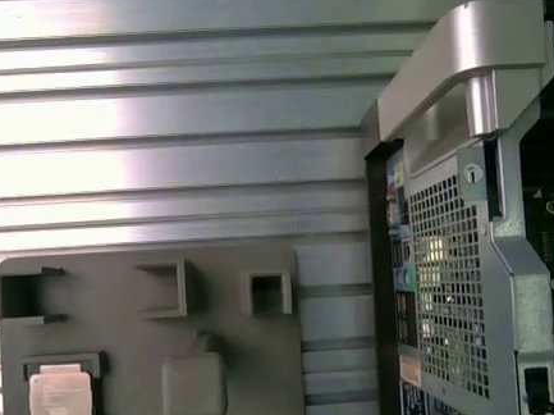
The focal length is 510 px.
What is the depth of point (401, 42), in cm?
38.8
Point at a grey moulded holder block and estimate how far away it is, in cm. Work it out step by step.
Position in the image: (266, 291)
Endpoints: (241, 293), (292, 293)
Size in pixels = 292 - 241 = 51 px
Real size ~ 3.4 cm
Distance from the camera = focal length * real size / size in pixels = 510 * 3.4 / 51 = 34.0 cm
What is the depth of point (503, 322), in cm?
22.0
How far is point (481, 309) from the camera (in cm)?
23.9
